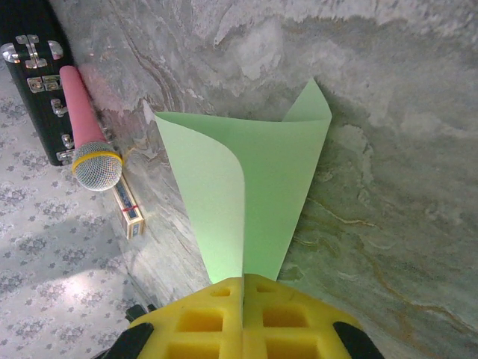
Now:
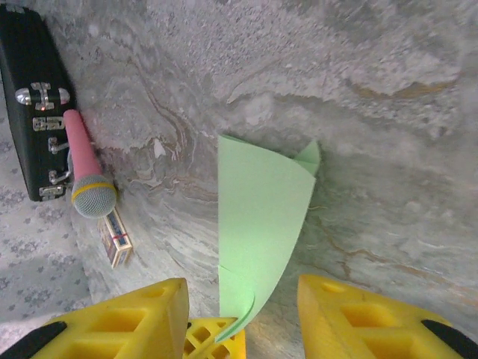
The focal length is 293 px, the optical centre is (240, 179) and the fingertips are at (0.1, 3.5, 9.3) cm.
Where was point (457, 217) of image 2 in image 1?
out of view
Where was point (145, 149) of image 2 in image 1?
[136, 113]
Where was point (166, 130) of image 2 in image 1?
[152, 88]
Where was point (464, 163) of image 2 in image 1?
out of view
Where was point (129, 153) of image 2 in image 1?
[124, 117]
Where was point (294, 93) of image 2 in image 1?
[319, 15]
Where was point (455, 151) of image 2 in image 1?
out of view
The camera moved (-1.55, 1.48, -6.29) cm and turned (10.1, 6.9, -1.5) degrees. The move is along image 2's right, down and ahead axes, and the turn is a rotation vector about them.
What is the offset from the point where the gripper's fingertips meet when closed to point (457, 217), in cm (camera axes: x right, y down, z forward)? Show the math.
In image 1: out of view, so can't triangulate
Estimated depth ≈ 10.5 cm
Right of the camera = (x - centre x) * depth / focal length = (457 - 240) * 10.5 / 293 = 7.8 cm
Down from the camera = (y - centre y) * depth / focal length = (217 - 179) * 10.5 / 293 = 1.4 cm
From the fingertips = (right, down, depth) - fingertips = (7.8, 1.4, 10.5) - (0.1, 3.5, 9.3) = (7.7, -2.1, 1.2) cm
Between the fingers? no
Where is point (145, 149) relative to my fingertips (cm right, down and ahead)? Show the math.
In image 1: (136, 113)
Lens distortion: small
With the camera's turn undone = (136, 113) rotated by (-10.1, -6.9, 1.5) degrees = (99, 161)
Parallax in x = 99 - 145 = -46 px
Pixels from centre = 99 - 240 = -141 px
Depth = (focal length * move right - pixels from centre * move ahead) / parallax = (293 * (-1.55) - (-141) * (-6.29)) / (-46) = (-454.15 - 886.89) / (-46) = -1341.04 / (-46) = 29.2 cm
Right of the camera = (x - centre x) * depth / focal length = (145 - 240) * 29.2 / 293 = -9.5 cm
Down from the camera = (y - centre y) * depth / focal length = (149 - 179) * 29.2 / 293 = -3.0 cm
From the fingertips = (right, down, depth) - fingertips = (-9.5, -3.0, 29.2) - (0.1, 3.5, 9.3) = (-9.6, -6.5, 19.9) cm
Between the fingers? no
